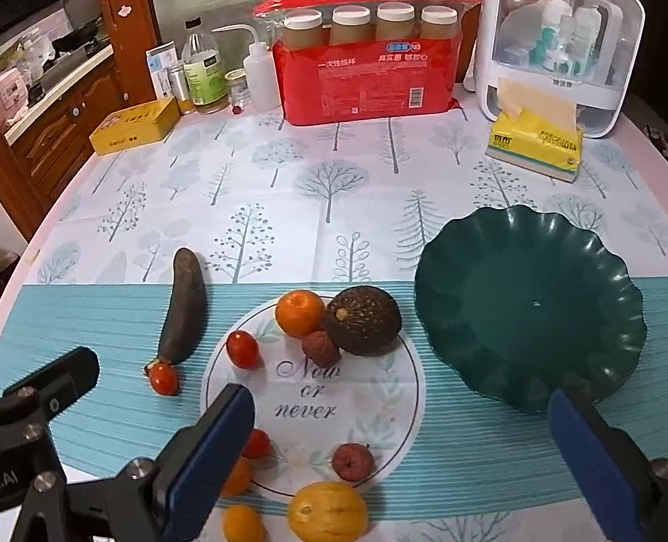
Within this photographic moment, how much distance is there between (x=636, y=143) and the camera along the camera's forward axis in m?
0.51

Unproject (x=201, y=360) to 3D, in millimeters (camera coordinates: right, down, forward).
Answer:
(-131, 85, 350)

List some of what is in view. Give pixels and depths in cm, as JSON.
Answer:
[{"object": "empty dark green scalloped plate", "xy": [532, 311], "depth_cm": 32.9}, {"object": "dark avocado", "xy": [364, 329], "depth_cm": 29.0}, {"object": "yellow tissue pack", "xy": [535, 143], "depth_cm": 44.2}, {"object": "lychee", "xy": [351, 462], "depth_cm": 25.3}, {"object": "yellow tin", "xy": [134, 127], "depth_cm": 62.5}, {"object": "white storage box", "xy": [563, 42], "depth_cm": 44.7}]

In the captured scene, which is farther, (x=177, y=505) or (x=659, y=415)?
(x=659, y=415)

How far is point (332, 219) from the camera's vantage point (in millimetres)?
447

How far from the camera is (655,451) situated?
221mm

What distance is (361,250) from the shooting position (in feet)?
1.35

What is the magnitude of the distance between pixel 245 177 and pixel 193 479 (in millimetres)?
491

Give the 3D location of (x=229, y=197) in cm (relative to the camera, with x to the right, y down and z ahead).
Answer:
(-14.4, -9.8, 50.0)

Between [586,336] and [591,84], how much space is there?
0.41 metres

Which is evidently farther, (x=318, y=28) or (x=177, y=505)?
(x=318, y=28)

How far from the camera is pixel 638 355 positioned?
0.26 m

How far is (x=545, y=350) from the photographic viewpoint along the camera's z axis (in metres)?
0.30

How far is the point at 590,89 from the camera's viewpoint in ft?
1.45

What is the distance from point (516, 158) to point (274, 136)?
37.5 centimetres

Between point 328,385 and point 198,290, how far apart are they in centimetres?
16.7

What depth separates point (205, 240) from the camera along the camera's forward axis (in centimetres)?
45.3

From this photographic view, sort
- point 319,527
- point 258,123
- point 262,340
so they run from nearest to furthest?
point 319,527 → point 262,340 → point 258,123
